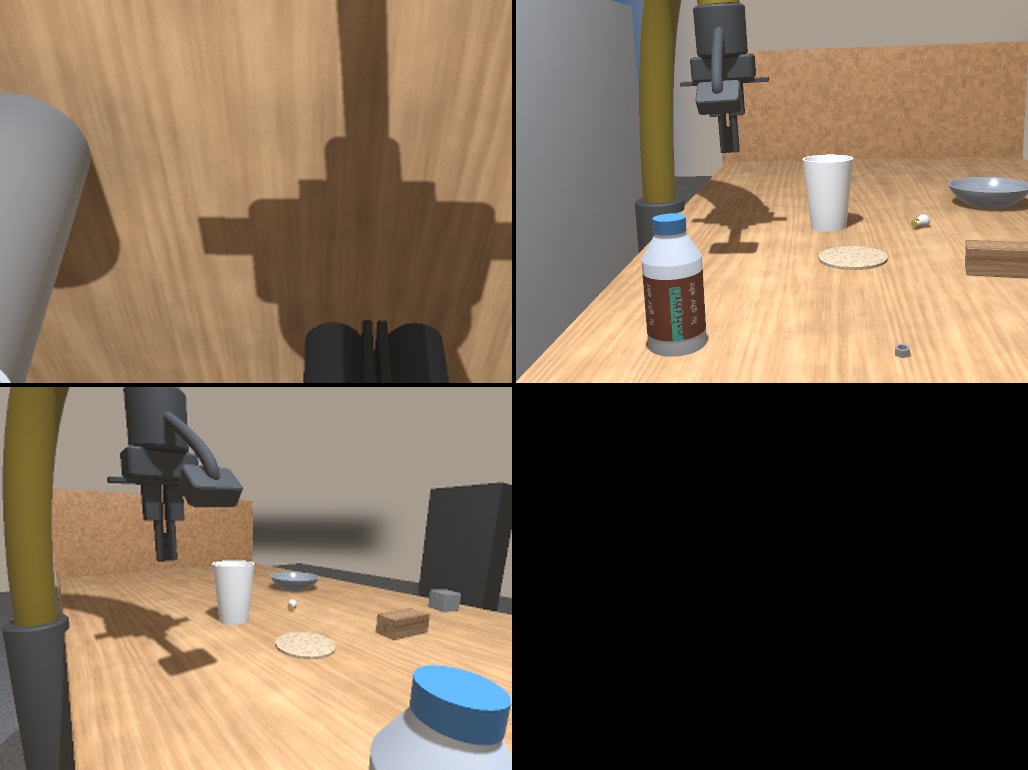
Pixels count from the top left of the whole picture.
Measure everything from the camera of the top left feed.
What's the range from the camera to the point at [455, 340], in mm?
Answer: 357
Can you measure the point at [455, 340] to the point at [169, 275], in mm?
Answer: 163
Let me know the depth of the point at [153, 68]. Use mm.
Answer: 252
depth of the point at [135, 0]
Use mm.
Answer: 233
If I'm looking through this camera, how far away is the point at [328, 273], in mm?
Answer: 328
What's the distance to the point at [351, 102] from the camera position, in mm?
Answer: 252
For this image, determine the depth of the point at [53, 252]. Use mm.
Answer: 241
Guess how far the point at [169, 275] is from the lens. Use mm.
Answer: 342
